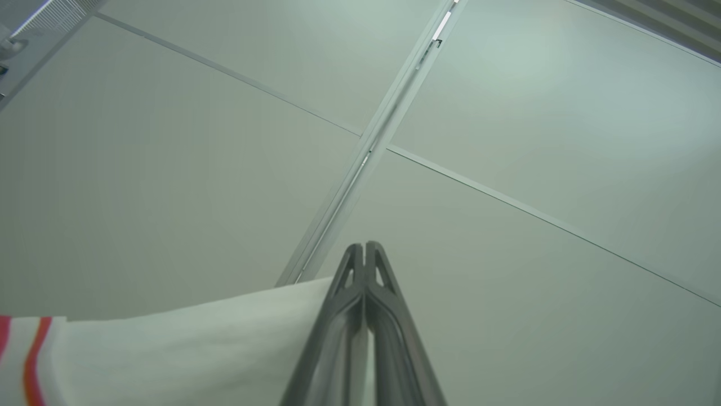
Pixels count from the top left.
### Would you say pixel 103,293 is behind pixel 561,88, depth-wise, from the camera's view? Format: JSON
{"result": false}

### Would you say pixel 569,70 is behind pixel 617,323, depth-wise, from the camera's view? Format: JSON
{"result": true}

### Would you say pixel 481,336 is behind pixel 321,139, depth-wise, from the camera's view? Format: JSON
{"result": false}

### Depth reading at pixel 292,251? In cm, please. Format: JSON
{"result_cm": 69.2}

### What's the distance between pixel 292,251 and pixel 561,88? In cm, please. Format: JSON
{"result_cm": 91.4}

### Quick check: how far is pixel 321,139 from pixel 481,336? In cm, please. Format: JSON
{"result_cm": 64.6}

